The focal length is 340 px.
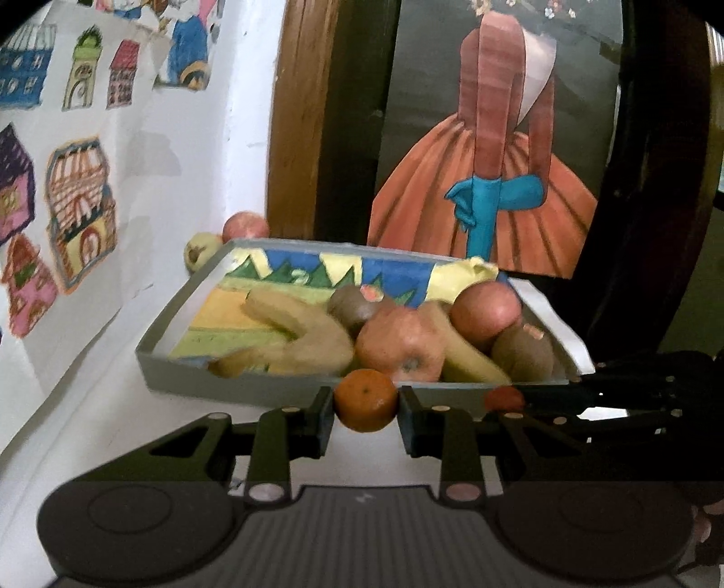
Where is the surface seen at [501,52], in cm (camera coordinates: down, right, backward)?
(-56.5, 29.5, -51.2)

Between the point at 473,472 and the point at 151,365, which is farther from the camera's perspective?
the point at 151,365

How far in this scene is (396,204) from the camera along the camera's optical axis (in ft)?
2.290

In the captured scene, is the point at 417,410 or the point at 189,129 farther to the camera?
the point at 189,129

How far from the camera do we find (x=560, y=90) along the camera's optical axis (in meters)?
0.548

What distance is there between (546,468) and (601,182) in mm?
918

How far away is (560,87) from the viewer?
0.545 m

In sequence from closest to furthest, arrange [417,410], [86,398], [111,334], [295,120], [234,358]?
[417,410] < [234,358] < [86,398] < [111,334] < [295,120]

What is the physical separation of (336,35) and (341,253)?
13.47 inches

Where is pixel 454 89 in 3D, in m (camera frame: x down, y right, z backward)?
(-0.467, 0.187, -0.564)

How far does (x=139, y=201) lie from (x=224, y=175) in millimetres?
224

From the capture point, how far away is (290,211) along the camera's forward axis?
48.6 centimetres

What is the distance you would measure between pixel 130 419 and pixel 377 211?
2.064 feet

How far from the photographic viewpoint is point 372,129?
0.609 metres

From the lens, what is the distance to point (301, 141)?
432 millimetres

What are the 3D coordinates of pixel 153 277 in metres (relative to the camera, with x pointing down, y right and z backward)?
(-0.039, -0.219, -0.296)

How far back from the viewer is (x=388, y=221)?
28.27 inches

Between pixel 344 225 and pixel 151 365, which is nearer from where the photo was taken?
pixel 151 365

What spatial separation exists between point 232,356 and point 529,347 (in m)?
0.212

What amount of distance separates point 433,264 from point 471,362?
0.212 meters

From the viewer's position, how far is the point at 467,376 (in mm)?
239

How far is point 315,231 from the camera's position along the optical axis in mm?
525

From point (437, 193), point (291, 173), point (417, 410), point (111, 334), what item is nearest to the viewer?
point (417, 410)
